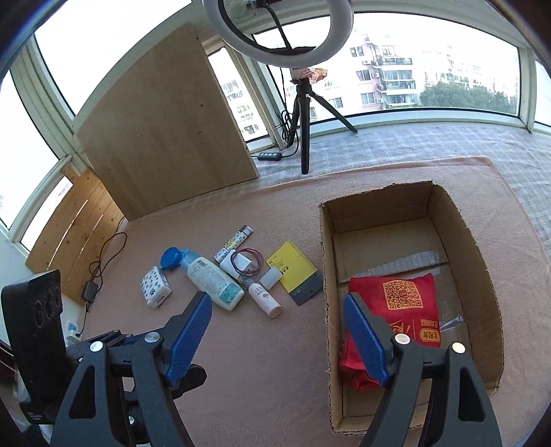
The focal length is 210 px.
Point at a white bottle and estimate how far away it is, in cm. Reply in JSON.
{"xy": [207, 276], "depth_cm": 31.1}
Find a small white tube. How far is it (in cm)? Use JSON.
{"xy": [261, 295], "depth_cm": 26.8}
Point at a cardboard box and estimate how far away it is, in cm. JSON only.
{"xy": [408, 230], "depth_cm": 25.4}
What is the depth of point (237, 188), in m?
0.477
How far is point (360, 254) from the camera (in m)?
0.263
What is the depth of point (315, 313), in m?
0.247
